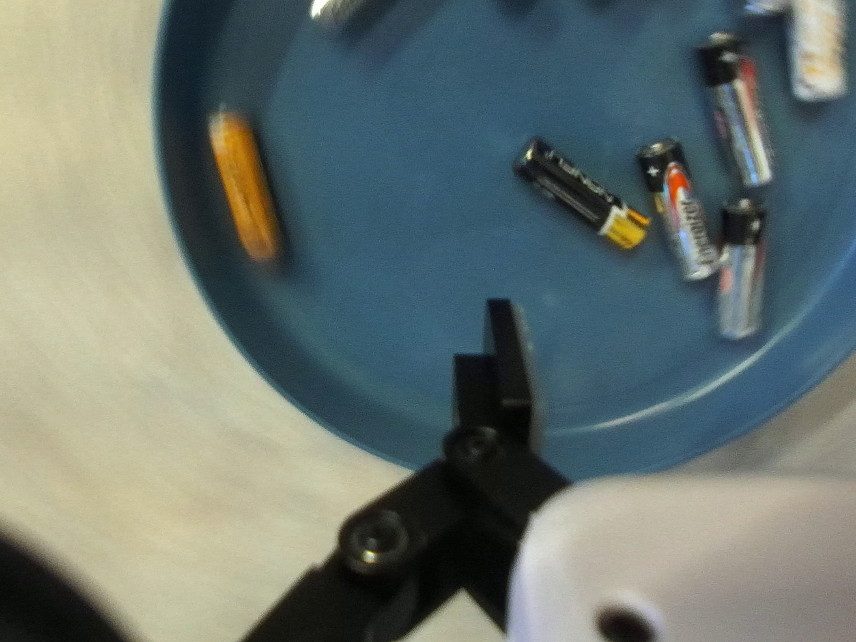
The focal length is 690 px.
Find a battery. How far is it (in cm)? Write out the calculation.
Pixel: (664, 163)
Edges: (655, 143), (703, 278)
Apparent size = √((703 - 655)² + (278 - 143)²) = 143 px
Physical size ≈ 5.1 cm
Distance = focal length × physical size / apparent size = 690 × 5.1 / 143 = 24.6 cm
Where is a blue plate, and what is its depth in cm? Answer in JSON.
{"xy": [399, 105], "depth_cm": 22.9}
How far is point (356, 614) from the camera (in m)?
0.087
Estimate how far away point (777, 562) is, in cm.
6.8
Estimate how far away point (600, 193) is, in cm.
23.5
